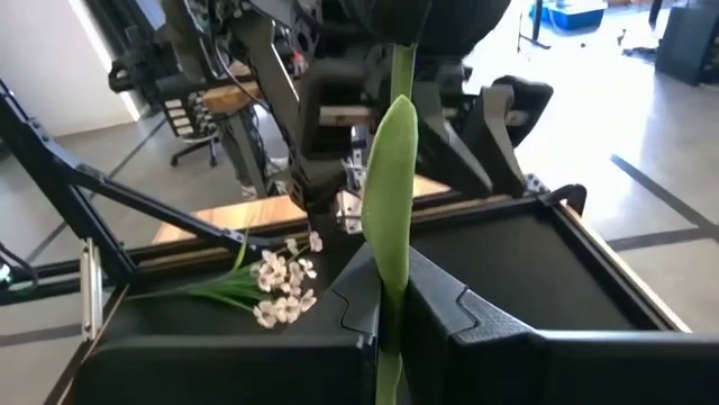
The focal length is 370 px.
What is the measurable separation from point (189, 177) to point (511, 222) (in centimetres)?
259.6

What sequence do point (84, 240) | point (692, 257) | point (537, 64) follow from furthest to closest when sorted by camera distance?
point (537, 64)
point (692, 257)
point (84, 240)

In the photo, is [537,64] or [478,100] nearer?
[478,100]

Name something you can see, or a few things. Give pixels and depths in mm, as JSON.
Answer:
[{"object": "green stem", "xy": [396, 169], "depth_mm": 84}]

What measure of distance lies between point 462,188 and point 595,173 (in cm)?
222.0

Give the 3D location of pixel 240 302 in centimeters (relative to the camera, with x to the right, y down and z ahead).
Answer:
(-17.2, 15.2, 53.9)

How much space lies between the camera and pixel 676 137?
216.6 cm

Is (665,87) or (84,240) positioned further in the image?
(665,87)

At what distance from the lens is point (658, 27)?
3.456 m

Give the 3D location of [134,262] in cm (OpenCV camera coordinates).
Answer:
(-40.3, 11.5, 65.7)

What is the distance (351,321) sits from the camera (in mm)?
63

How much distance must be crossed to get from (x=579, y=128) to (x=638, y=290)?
2.396m

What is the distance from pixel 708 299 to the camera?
1.316 metres

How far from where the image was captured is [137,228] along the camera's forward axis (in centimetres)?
227.3

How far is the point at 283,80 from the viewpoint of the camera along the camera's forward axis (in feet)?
1.731

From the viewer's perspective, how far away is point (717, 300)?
131.1cm

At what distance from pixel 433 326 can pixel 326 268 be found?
1.716 feet

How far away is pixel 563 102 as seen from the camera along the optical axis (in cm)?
279.7
